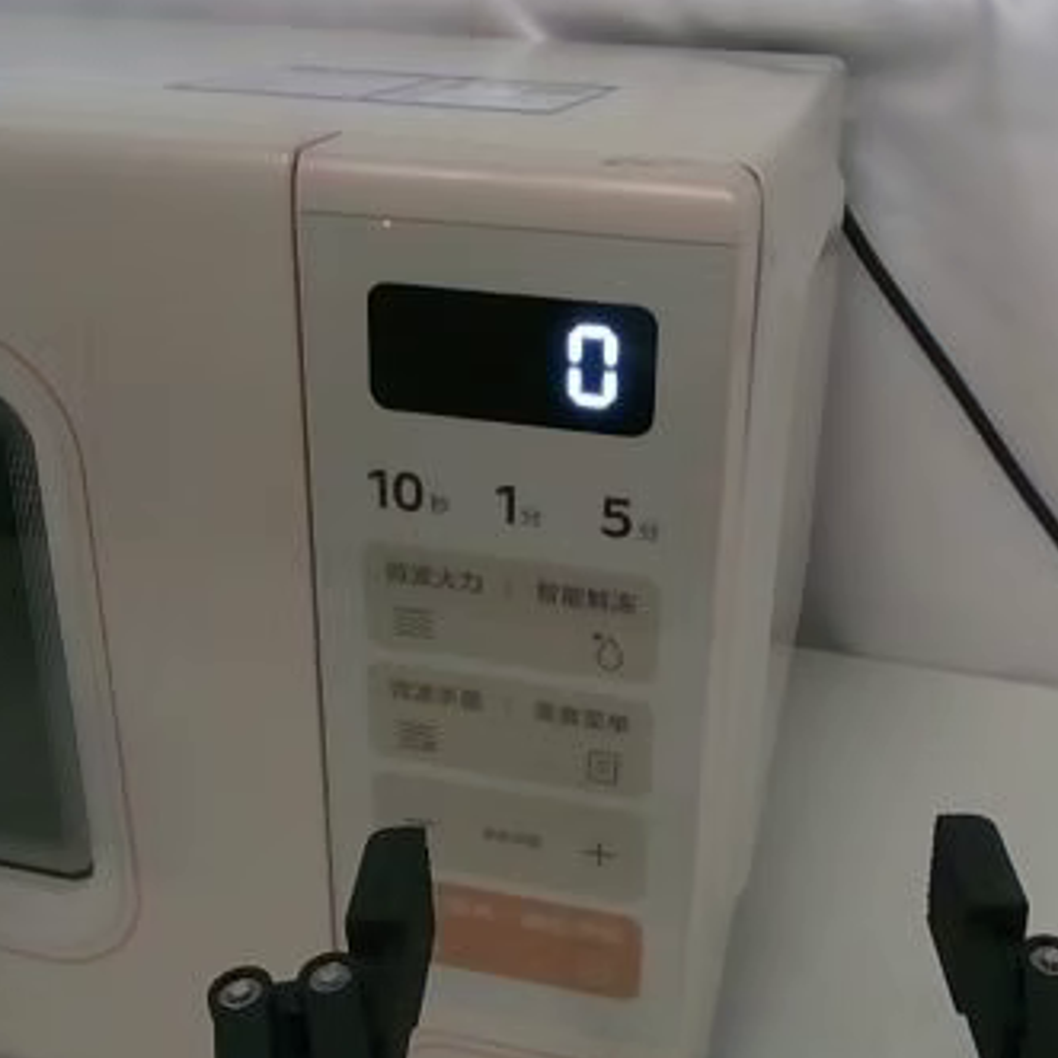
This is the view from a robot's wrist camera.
the display breadth - 2.3 cm
farther from viewpoint the orange key vs the display - the orange key
max dimension of the display - 5.2 cm
